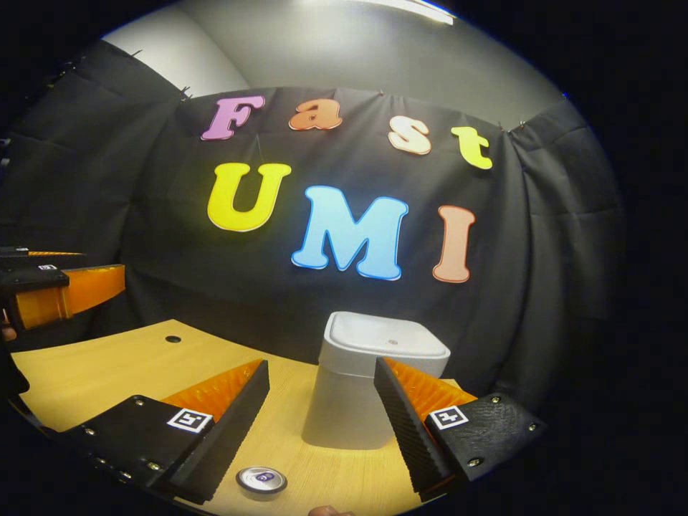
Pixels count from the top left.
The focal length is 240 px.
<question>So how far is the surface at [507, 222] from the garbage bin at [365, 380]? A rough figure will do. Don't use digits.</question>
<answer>Eighty-two centimetres.</answer>
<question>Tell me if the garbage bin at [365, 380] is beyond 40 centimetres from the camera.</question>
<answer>No.</answer>
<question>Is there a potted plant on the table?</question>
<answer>No, there is no potted plant on the table.</answer>
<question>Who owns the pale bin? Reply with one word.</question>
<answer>Unknown</answer>
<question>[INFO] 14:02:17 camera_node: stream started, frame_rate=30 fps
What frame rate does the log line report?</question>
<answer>The log line reports a frame rate of 30 fps.</answer>
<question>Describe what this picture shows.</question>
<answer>A wide-angle view shows a gripper with black and orange jaws over a wooden table with a pale bin and a small round silvery object, in front of a black cloth with colourful letters on it.</answer>
